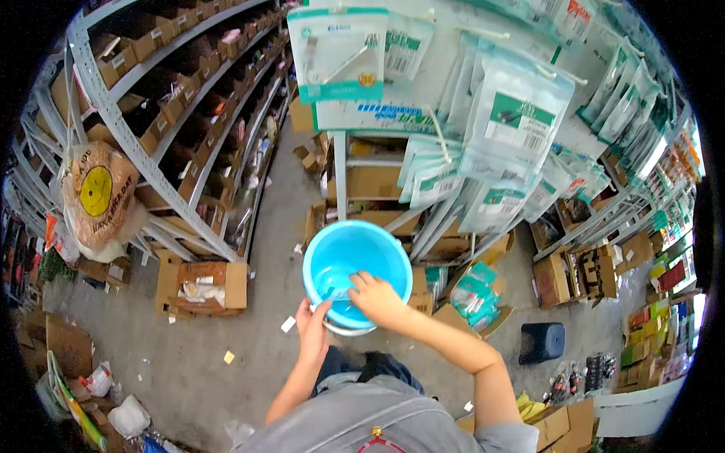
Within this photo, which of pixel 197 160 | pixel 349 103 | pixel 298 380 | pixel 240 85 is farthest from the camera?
pixel 240 85

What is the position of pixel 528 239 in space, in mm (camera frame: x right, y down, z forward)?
(1559, 42, 1693)

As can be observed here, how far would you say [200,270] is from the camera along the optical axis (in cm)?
126.5

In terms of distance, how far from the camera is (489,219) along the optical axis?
499 millimetres

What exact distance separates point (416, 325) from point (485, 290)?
118.9 centimetres

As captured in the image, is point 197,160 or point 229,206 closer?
point 197,160

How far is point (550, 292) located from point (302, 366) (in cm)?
199.8

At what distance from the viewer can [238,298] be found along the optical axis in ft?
3.746

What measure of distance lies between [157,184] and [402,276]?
0.823 meters

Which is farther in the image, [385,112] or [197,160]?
[197,160]

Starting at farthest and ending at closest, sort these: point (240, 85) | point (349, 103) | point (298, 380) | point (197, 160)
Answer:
point (240, 85) → point (197, 160) → point (349, 103) → point (298, 380)

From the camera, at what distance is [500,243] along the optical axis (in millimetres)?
1331

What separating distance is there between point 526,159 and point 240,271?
1351 mm

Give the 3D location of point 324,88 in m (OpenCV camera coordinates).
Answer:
(-0.045, -0.204, 0.275)

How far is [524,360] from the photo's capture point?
4.082 feet

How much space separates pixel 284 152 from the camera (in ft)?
6.410

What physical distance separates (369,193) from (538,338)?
1667 mm

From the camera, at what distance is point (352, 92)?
28.4 centimetres

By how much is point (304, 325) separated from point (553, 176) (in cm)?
65.2

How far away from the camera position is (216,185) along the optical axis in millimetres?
1072

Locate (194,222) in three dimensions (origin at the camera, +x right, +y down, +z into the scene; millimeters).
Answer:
(-705, -53, 826)

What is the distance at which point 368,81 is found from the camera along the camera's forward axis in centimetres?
27.1
